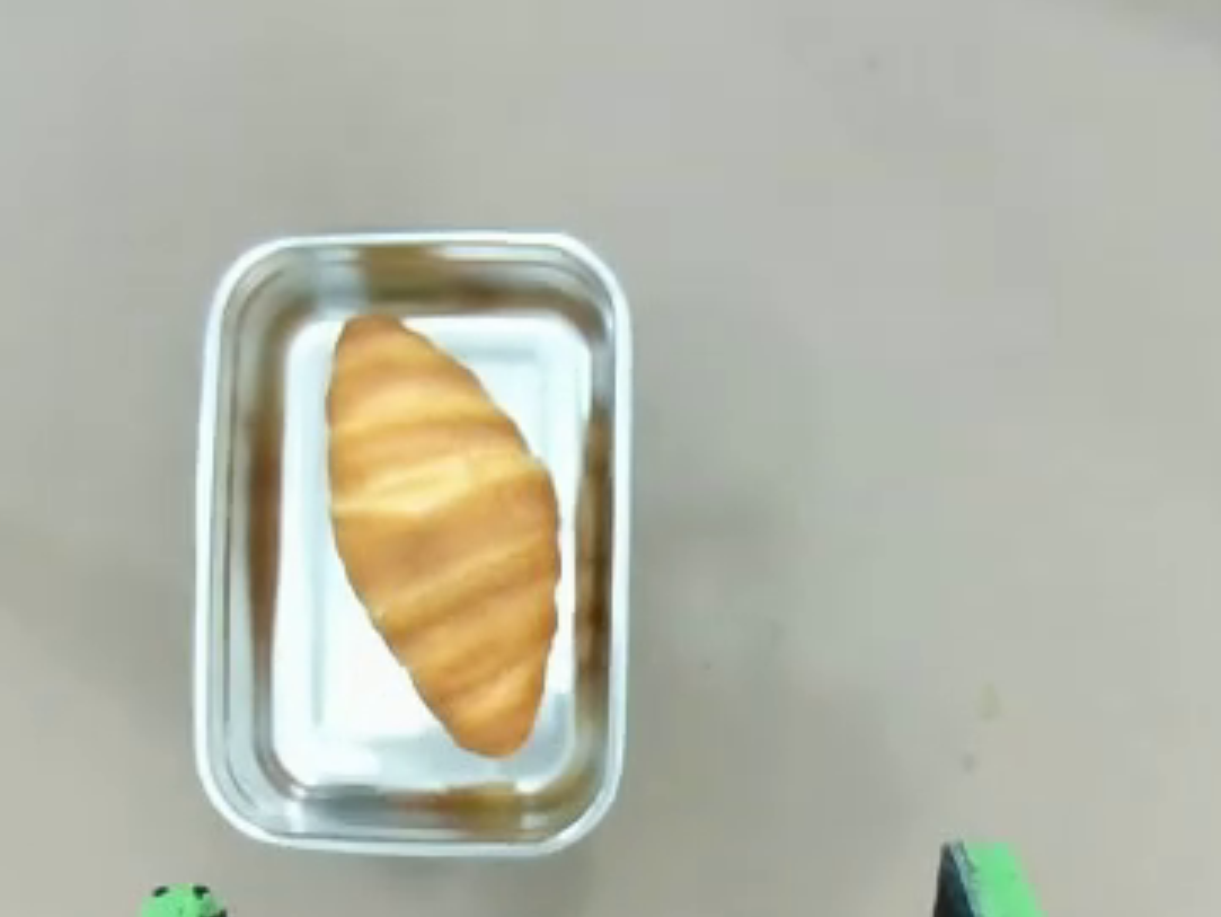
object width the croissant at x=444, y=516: 2.7 inches.
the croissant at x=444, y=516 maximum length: 4.9 inches.
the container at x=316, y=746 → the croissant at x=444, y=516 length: 4.0 inches.
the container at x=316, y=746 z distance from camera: 16.1 inches.
